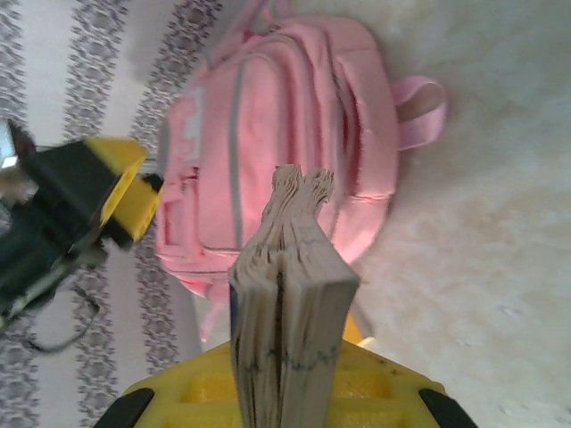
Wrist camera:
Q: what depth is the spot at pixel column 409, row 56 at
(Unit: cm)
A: Somewhere near 33.0 centimetres.
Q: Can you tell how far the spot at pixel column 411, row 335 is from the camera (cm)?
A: 33.7 centimetres.
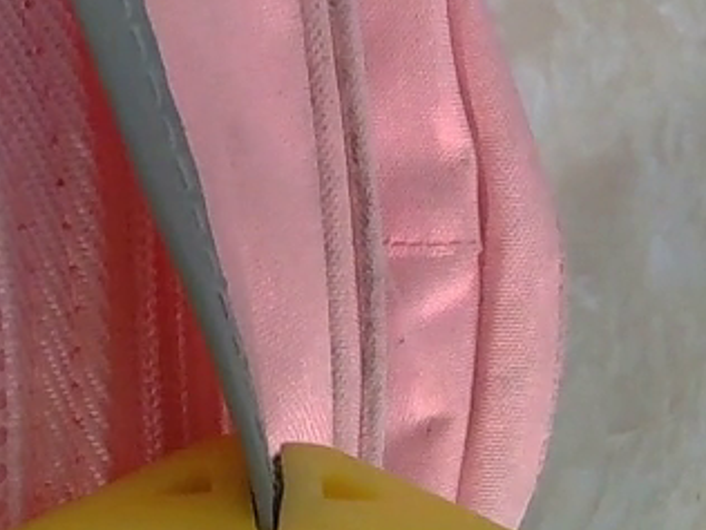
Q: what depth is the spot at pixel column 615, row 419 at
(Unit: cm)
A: Somewhere near 35.4 centimetres.
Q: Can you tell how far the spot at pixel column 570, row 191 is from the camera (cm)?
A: 31.9 centimetres.
